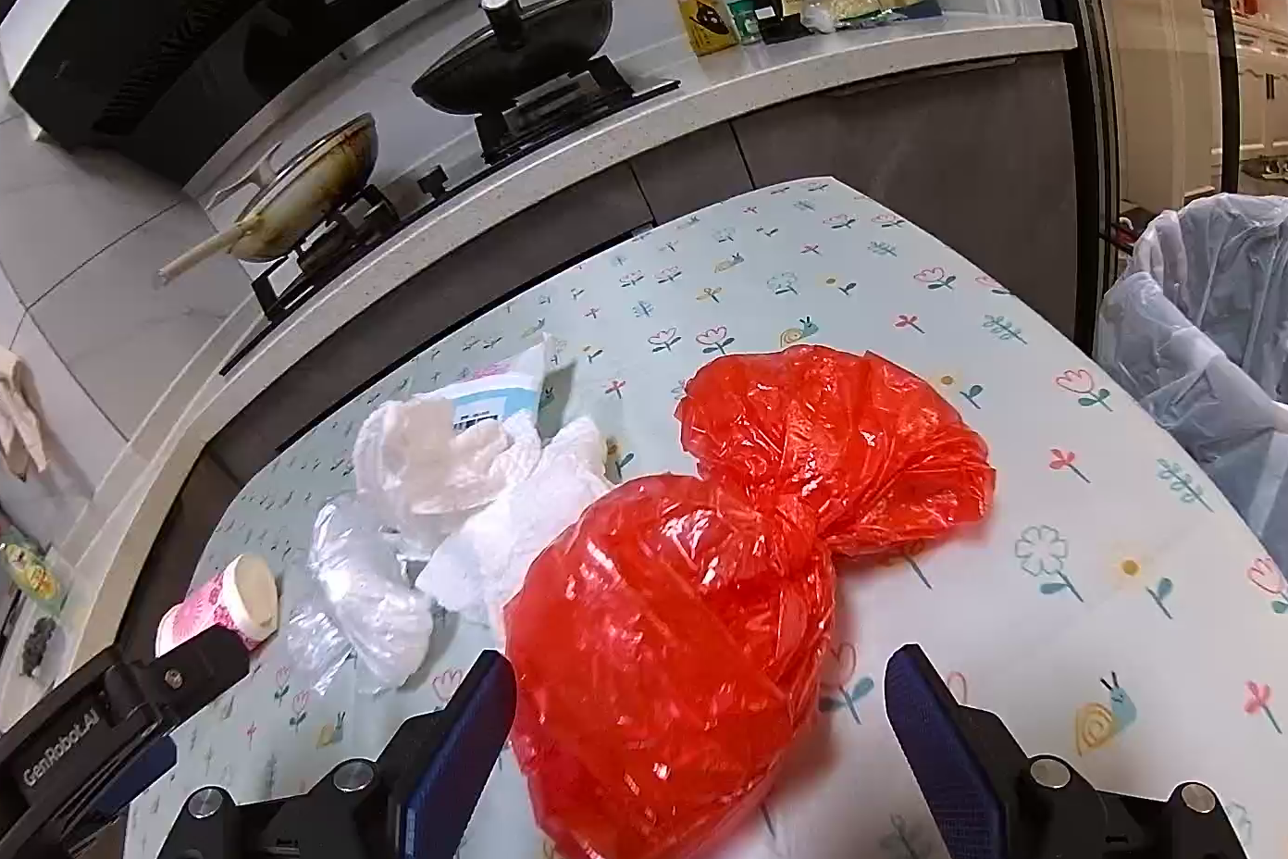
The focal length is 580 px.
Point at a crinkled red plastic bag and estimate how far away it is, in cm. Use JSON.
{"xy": [668, 633], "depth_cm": 9.7}
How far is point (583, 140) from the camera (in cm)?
49.7
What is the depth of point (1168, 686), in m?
0.10
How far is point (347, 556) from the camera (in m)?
0.20
